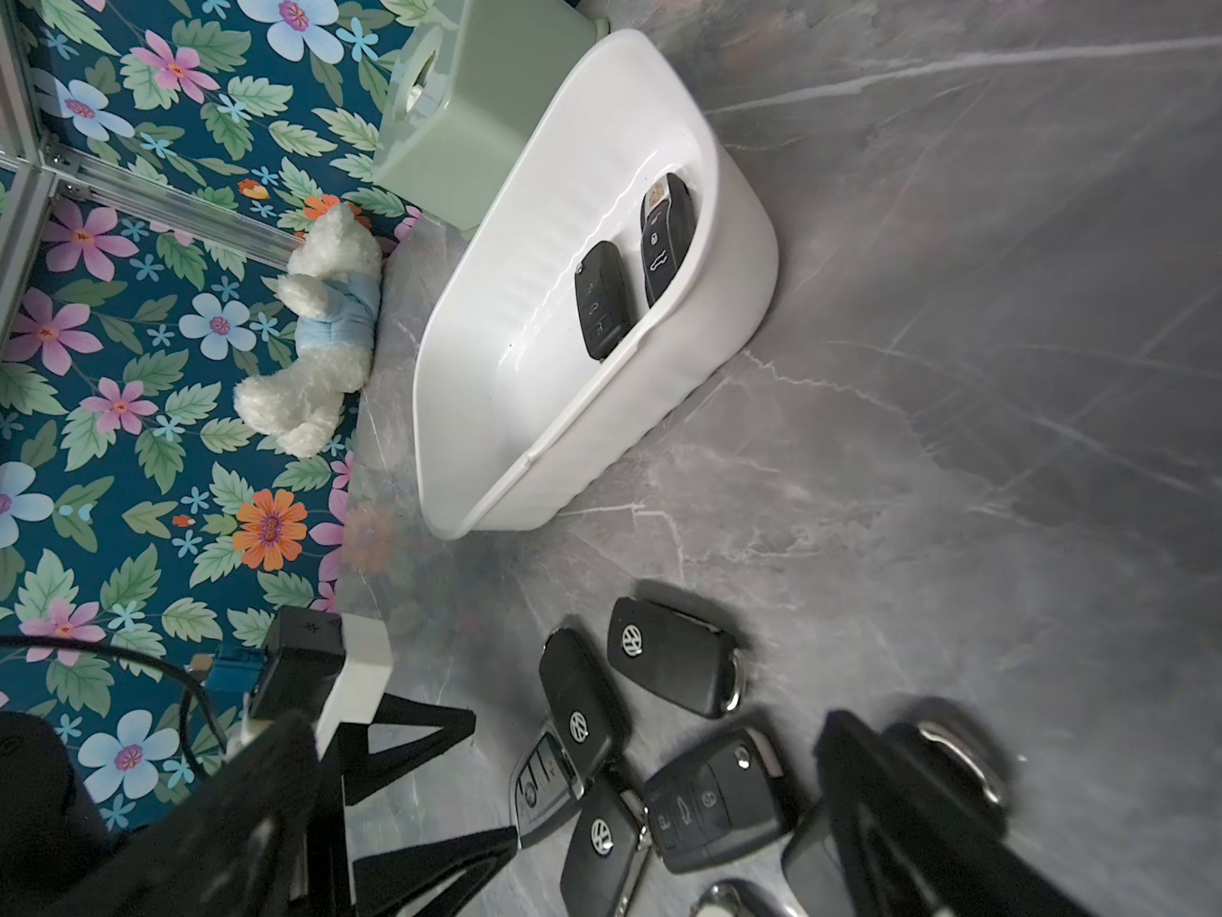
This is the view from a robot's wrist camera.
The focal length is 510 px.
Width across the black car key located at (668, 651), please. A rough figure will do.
35 mm.
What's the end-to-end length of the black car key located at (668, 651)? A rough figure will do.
63 mm.
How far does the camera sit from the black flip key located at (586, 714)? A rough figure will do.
244 mm.
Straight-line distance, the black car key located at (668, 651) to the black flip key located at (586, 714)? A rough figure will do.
59 mm.
